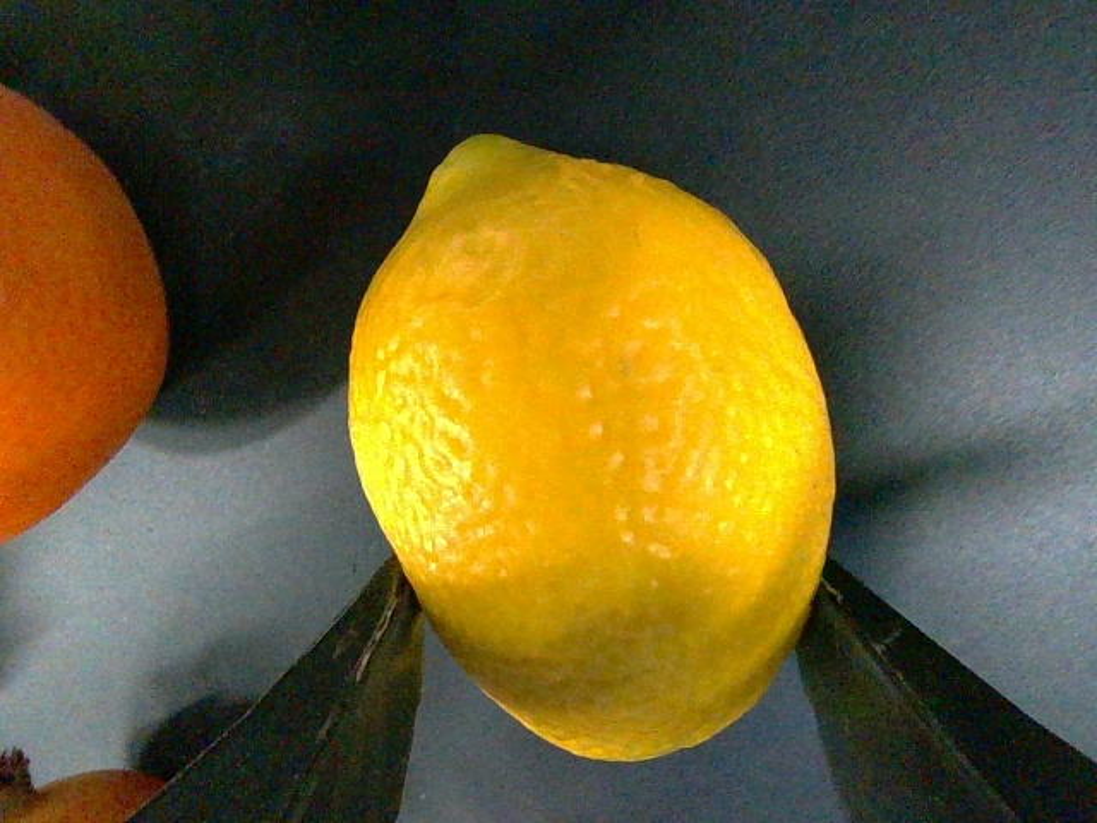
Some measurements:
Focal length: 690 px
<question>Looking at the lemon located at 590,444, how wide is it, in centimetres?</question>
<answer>I'd put it at 6.0 cm.</answer>
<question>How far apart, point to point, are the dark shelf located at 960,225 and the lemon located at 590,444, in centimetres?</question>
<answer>Just about 7.3 cm.</answer>
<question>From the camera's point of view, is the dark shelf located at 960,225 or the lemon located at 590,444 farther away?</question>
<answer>Probably the dark shelf.</answer>
